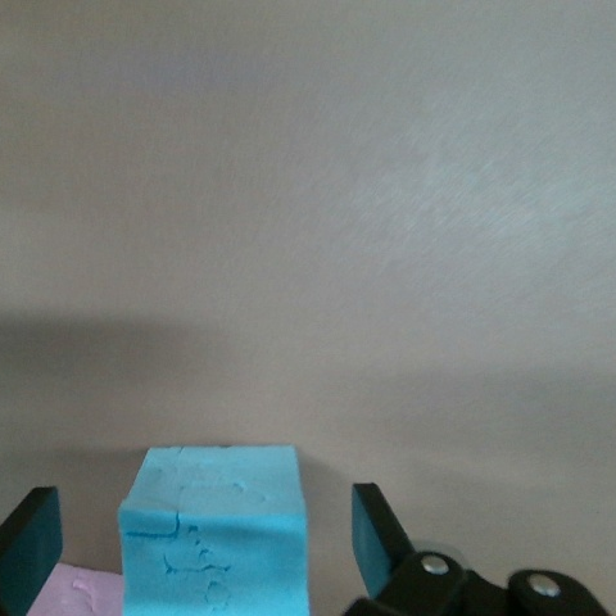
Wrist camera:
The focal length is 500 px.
Query: Do you know how far the fingertips are from the blue cube at 212,534?
Result: 1.7 cm.
